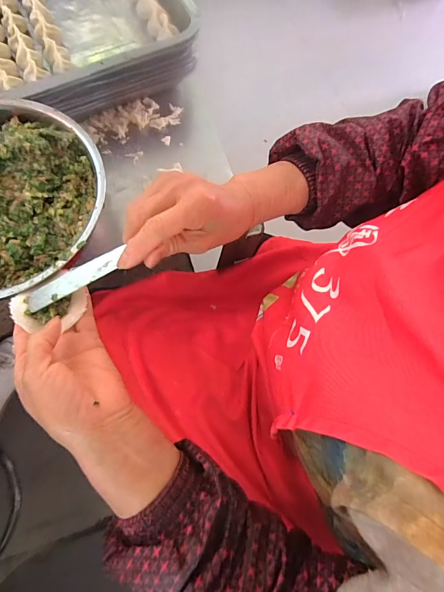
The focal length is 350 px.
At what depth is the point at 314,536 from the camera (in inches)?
14.20

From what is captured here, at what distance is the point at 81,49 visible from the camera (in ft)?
1.46

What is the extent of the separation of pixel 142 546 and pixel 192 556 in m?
0.04

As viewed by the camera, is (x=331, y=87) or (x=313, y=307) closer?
(x=313, y=307)

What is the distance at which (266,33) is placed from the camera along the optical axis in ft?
5.47

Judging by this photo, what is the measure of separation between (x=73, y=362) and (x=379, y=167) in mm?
324

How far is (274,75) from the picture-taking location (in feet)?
5.83

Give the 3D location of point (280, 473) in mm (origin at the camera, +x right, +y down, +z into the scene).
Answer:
(58, 185, 398)

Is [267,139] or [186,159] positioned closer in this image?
[186,159]

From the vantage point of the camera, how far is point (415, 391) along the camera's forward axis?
195mm

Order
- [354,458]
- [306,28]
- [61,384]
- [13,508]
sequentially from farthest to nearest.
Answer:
[306,28], [13,508], [61,384], [354,458]

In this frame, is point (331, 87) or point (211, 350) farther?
point (331, 87)

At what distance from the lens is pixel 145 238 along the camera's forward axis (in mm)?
263

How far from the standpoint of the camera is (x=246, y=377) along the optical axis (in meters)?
0.46

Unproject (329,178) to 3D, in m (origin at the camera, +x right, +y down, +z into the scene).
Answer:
(0.098, -0.113, 0.338)

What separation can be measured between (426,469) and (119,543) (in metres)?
0.22

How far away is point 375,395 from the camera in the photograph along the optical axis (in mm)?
205

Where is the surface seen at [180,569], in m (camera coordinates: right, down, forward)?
(-0.028, 0.167, 0.231)

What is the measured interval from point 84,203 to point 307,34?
189.9cm

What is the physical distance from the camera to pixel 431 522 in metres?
0.15

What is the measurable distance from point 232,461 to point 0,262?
13.11 inches

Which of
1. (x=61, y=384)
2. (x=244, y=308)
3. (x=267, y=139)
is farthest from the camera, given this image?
(x=267, y=139)

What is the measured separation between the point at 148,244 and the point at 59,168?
19.2cm
